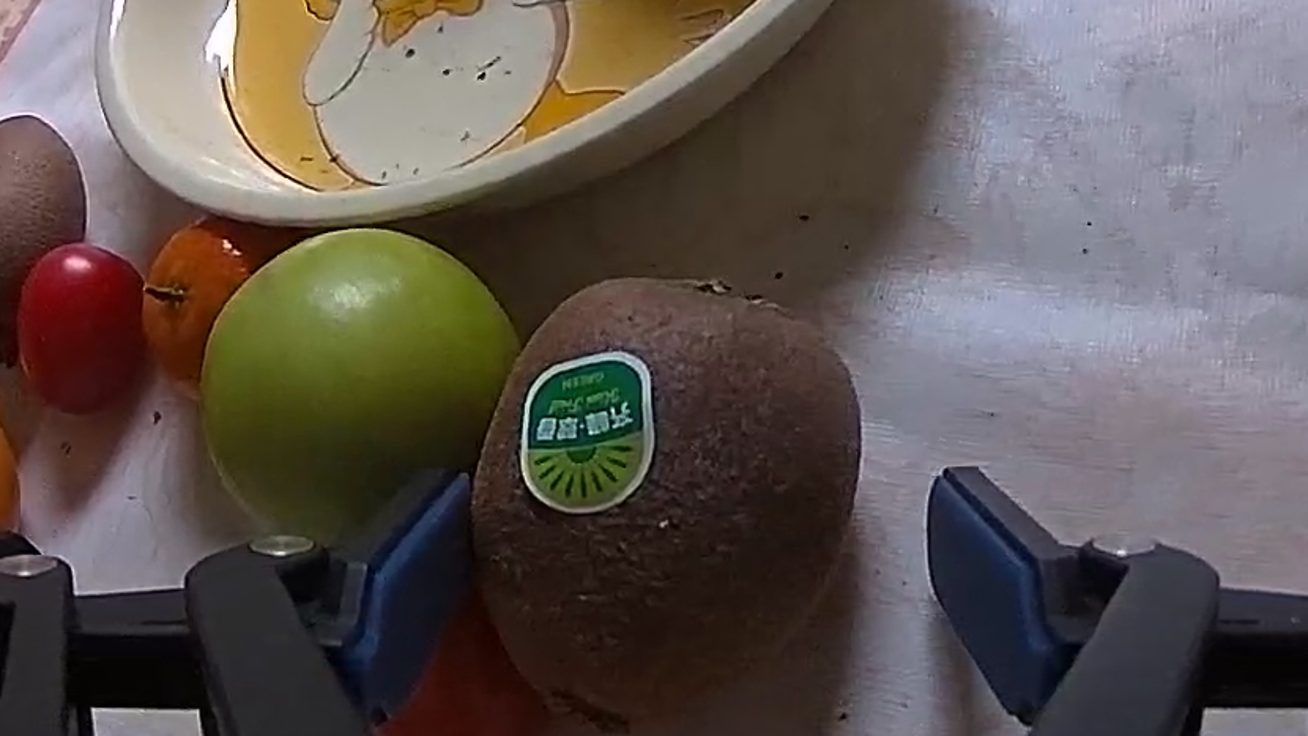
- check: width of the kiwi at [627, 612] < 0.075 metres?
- Yes
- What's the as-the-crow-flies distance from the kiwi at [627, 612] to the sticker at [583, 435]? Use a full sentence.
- In the real scene, the kiwi at [627, 612] and the sticker at [583, 435] are separated by 0.020 metres, point to point.
